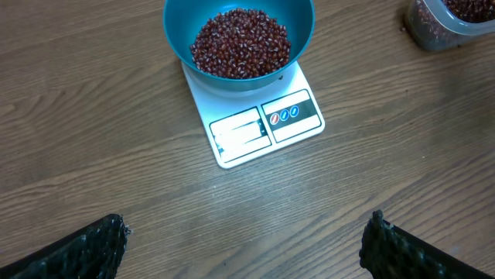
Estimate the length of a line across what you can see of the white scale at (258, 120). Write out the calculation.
Real size ≈ 15.0 cm
Edge pixels: (201, 117), (304, 79)
Apparent size = √((304 − 201)² + (117 − 79)²) = 110 px
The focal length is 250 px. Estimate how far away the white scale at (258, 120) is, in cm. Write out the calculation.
Distance from the camera = focal length × real size ÷ apparent size = 250 × 15.0 ÷ 110 = 34.1 cm
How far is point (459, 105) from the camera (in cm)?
36.4
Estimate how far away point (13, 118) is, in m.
0.344
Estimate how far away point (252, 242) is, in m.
0.309
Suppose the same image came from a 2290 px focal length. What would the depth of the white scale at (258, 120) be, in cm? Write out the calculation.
Distance from the camera = focal length × real size ÷ apparent size = 2290 × 15.0 ÷ 110 = 312.3 cm
